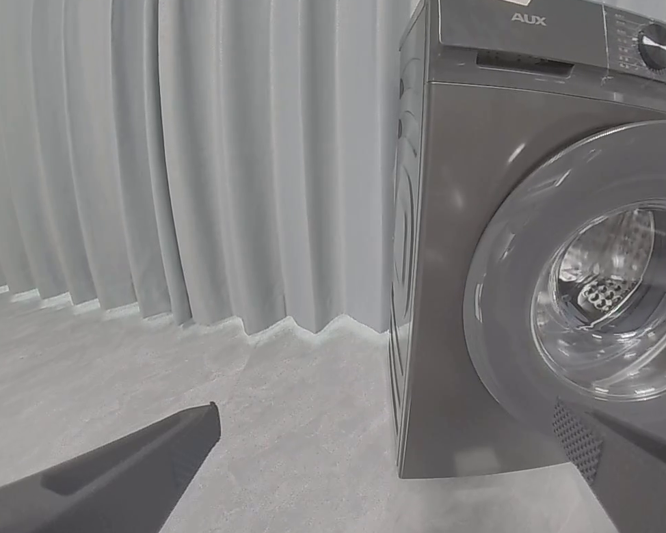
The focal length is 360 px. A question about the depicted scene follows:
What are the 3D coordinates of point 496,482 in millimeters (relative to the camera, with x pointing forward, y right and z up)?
(633, 324, -457)

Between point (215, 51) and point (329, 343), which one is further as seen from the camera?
point (329, 343)

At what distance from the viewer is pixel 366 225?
3.204 ft

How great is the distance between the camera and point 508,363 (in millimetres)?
467

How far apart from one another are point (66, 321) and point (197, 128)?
2.947 ft

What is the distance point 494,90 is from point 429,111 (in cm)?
8.0

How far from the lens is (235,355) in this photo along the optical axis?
3.480ft

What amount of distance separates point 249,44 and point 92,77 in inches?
20.48

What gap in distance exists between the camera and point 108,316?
4.068 ft

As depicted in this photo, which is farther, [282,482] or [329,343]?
[329,343]

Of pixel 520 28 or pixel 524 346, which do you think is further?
pixel 524 346

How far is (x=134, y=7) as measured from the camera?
77.8cm

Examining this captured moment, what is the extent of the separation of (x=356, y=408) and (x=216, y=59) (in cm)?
96.7

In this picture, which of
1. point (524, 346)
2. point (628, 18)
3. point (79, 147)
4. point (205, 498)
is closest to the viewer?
point (628, 18)

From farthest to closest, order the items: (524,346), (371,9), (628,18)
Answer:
(371,9) > (524,346) > (628,18)

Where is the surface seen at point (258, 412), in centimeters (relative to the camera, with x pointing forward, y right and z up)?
(85.9, -18.9, -36.2)

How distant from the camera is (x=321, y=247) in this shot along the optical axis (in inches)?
40.60

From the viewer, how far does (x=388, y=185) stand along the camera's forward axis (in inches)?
35.61

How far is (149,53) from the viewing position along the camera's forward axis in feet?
2.645

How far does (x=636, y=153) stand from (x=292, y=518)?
2.667 feet

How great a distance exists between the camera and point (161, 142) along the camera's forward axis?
0.925m

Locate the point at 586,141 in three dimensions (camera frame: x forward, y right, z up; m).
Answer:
(0.329, 0.289, 0.141)

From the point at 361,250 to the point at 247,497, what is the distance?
2.221 feet
